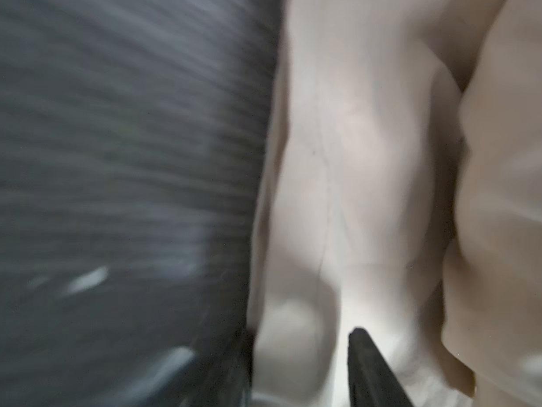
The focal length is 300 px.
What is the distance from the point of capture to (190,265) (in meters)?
0.087

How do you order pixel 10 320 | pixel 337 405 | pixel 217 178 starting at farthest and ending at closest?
pixel 337 405 > pixel 217 178 > pixel 10 320

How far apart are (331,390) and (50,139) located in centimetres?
10.8

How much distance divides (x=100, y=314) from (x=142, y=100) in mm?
47

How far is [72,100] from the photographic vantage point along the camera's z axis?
62 millimetres

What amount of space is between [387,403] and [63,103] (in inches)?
3.50

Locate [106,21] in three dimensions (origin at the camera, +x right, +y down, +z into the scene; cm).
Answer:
(-3.3, -3.5, 6.1)

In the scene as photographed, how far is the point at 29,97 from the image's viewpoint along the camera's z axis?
58 millimetres

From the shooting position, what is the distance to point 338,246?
107mm

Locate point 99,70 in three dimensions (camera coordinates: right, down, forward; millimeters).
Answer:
(-35, -26, 63)

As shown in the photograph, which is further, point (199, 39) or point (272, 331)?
point (272, 331)

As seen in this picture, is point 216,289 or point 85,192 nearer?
point 85,192

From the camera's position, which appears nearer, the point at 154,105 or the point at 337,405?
the point at 154,105

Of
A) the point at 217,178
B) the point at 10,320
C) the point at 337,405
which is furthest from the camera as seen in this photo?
the point at 337,405

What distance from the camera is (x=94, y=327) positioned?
0.245ft

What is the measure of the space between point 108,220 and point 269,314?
5.3 cm

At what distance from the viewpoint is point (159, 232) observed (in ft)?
0.259

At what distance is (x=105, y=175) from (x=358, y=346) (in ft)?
0.253

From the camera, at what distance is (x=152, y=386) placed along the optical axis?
0.286 feet

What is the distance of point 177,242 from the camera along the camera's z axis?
8.3cm

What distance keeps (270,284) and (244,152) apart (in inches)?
1.56

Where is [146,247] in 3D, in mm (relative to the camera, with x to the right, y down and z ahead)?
(-30, 10, 78)

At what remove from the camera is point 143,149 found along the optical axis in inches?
2.83
